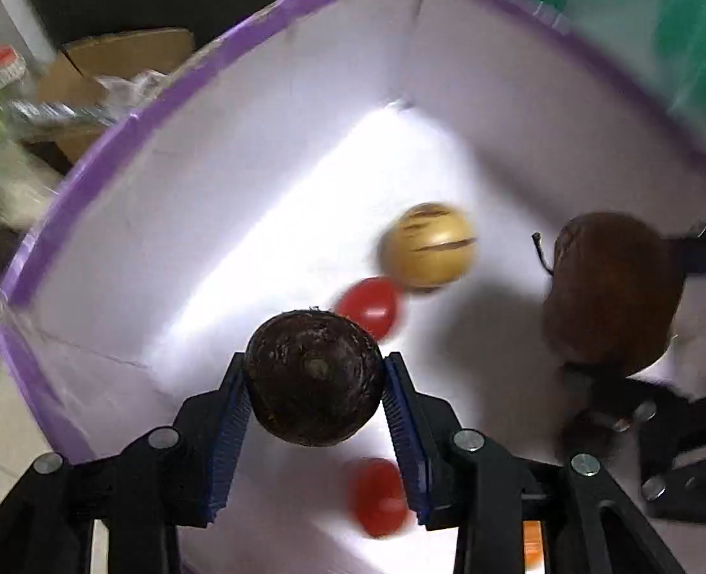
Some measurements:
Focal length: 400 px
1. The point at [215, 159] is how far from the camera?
15.4 centimeters
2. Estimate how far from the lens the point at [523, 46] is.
15.5 centimeters
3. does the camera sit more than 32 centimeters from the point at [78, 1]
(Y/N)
Y
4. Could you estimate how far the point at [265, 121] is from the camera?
16.5 centimeters
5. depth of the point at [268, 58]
13.7 centimeters
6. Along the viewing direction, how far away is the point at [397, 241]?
19.9 centimeters
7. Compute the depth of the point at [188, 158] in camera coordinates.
14.0 centimeters
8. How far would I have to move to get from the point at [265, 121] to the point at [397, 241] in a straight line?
8.7 centimeters
